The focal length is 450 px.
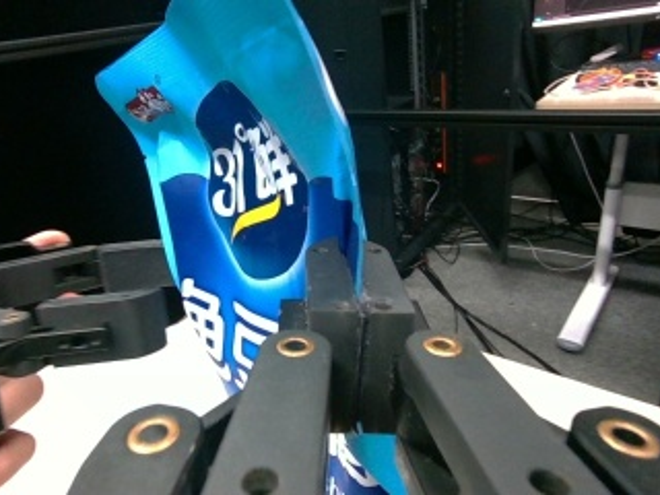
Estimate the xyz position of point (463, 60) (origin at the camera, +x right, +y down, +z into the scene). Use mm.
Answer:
(519, -732, 1782)

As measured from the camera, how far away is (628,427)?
5.7 cm

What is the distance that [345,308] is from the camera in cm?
7.9

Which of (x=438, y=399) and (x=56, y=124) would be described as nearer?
(x=438, y=399)

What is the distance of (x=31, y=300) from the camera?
7.85 inches

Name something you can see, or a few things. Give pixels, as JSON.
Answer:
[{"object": "pouch", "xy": [250, 176]}]

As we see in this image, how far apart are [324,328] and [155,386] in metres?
0.477

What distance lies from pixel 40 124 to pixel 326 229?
1182 mm

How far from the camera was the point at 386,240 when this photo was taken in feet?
5.561

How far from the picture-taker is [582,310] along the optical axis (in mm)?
1477

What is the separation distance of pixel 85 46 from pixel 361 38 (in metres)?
0.815

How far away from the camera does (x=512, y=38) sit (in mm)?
1391

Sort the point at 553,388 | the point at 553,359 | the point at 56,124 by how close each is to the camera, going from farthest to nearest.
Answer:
the point at 553,359
the point at 56,124
the point at 553,388

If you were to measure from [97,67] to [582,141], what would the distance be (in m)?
1.649

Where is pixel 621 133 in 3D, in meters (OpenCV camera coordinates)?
(0.559, -0.220, 0.888)

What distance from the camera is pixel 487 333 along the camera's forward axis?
1.492 m

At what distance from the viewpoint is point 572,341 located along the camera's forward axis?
1362mm

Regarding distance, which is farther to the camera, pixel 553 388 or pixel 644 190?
pixel 644 190
